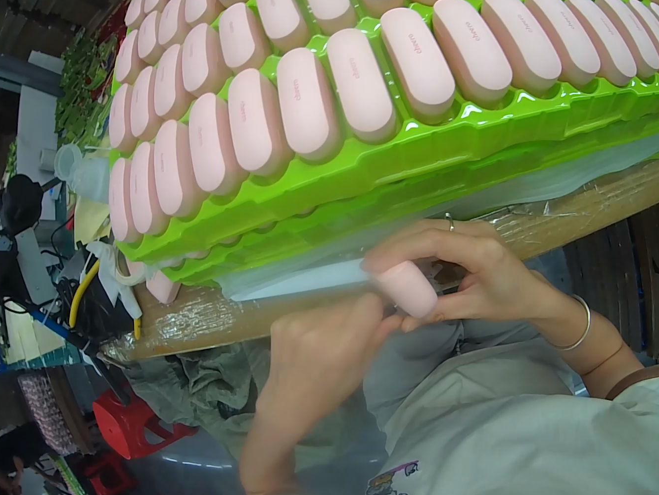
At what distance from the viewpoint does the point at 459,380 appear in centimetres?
34.4

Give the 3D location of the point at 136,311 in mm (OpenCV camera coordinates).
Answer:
(-252, 83, 332)

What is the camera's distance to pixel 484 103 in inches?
4.86

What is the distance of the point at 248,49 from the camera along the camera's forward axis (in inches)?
5.80

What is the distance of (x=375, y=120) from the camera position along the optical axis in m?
0.127

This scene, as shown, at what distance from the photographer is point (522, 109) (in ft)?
0.377

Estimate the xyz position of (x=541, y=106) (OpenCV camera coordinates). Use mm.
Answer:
(103, -70, 112)

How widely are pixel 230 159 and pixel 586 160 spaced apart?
25.0 cm

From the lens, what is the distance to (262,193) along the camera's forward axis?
6.20 inches

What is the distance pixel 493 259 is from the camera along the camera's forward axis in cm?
16.2

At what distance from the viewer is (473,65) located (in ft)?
0.363

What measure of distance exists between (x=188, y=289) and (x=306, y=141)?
0.252 meters

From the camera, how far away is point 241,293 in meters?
0.275

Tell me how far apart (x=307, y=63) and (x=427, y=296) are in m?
0.146

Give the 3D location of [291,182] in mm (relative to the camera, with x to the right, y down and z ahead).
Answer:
(-20, -33, 153)

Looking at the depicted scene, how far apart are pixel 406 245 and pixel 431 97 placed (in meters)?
0.081
